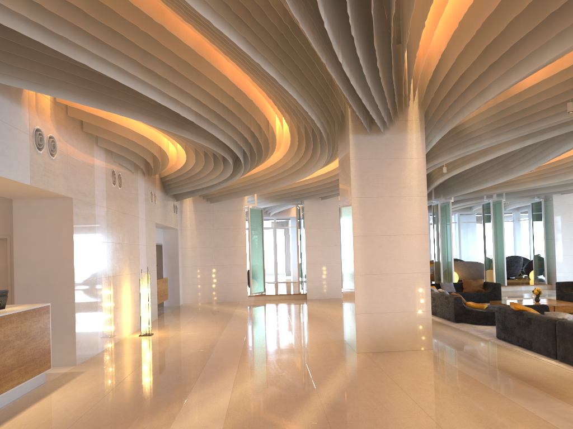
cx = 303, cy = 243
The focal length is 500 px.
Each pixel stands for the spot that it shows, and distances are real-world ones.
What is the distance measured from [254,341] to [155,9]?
20.1ft

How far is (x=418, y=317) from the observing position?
316 inches

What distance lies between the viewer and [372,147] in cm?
805

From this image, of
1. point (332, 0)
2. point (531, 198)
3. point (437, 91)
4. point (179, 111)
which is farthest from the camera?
point (531, 198)

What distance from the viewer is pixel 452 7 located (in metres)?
5.25

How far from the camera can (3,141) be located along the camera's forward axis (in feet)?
18.6

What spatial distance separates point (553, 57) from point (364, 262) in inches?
155

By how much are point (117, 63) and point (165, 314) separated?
10.2 meters

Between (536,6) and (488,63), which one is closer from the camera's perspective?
(536,6)

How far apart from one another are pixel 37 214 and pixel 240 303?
31.9 ft

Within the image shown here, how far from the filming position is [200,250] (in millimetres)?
17542

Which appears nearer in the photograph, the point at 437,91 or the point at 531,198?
the point at 437,91

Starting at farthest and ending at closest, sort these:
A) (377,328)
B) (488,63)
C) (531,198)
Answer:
1. (531,198)
2. (377,328)
3. (488,63)

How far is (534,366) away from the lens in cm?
671

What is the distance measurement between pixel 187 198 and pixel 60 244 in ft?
27.2

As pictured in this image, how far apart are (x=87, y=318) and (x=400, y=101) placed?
6.24 meters

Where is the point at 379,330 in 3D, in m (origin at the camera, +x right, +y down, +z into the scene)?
(1.21, 1.42, 7.98)

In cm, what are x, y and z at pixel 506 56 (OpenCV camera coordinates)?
(225, -207, 549)

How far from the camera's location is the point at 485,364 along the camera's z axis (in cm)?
690

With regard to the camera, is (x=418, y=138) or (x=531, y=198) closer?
(x=418, y=138)

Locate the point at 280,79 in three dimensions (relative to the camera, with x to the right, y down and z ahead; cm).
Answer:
(-25, -181, 548)

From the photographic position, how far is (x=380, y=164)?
8047 millimetres

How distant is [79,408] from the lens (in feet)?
17.9
